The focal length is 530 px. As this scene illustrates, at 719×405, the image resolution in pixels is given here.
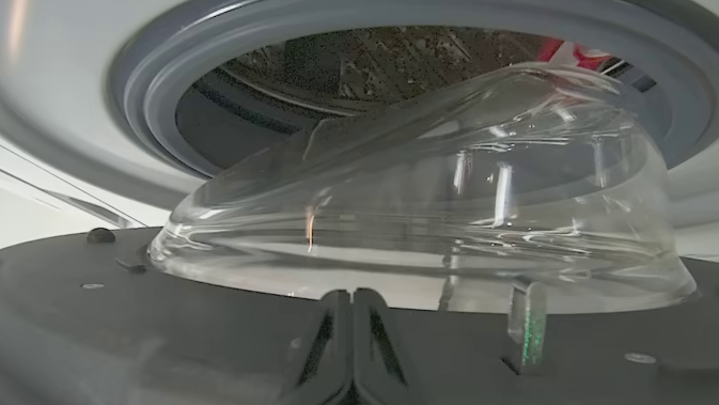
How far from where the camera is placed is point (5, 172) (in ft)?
1.047

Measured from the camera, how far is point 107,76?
22.1 cm

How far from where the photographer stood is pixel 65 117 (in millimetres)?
260

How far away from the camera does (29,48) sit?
7.77 inches

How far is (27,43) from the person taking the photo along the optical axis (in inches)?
7.65

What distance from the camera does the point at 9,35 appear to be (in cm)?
18.7

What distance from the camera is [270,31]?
7.37 inches

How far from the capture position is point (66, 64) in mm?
212

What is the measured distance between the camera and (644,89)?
217 mm

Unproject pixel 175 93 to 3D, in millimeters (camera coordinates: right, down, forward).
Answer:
(-81, -47, 229)
